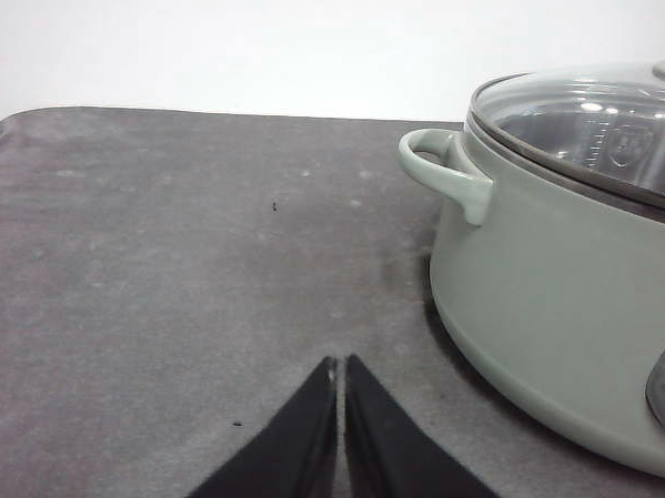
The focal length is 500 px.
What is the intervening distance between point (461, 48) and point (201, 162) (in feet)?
1.245

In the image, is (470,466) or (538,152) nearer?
(538,152)

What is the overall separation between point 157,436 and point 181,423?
1.3cm

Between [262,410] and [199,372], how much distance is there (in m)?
0.048

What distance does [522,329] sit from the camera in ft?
0.766

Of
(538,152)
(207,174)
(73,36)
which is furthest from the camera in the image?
(73,36)

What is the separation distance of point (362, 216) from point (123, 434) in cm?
27.8

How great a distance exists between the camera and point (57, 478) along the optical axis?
232mm

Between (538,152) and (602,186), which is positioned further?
(538,152)

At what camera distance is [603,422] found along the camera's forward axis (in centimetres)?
21.8

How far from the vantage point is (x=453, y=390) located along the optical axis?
0.936 ft

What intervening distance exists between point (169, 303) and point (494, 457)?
0.730 feet

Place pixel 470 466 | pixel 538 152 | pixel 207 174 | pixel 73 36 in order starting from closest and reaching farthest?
1. pixel 538 152
2. pixel 470 466
3. pixel 207 174
4. pixel 73 36

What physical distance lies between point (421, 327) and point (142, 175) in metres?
0.339

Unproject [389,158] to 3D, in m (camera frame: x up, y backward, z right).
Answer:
(0.109, -0.602, 0.068)

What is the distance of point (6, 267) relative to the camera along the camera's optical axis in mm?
370

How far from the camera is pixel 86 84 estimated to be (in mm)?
689

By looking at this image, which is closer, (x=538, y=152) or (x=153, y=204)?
(x=538, y=152)

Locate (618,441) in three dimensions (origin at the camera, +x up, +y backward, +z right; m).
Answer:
(-0.084, -0.217, 0.125)

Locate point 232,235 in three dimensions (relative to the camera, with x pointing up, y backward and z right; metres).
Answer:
(0.011, -0.426, -0.084)

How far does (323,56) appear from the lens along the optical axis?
2.220ft

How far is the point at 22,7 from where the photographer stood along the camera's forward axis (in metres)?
0.633

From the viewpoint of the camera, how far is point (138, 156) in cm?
56.3
